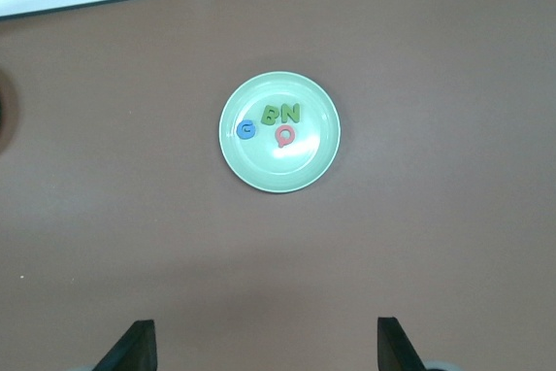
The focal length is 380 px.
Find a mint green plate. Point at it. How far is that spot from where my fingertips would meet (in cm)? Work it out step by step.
Where the fingertips would meet: pixel (266, 324), depth ≈ 16.4 cm
Mint green plate: pixel (279, 118), depth ≈ 63.4 cm
Ahead = object depth − fingertip depth = 63.4 − 16.4 = 47.0 cm
Right of the fingertips ≈ -0.9 cm
Down from the fingertips ≈ -17.6 cm
Straight-line distance = √(ahead² + right² + down²) = √(47.0² + (-0.9)² + (-17.6)²) = 50.2 cm
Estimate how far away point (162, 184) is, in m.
0.641
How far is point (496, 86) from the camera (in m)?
0.636
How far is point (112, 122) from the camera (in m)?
0.644
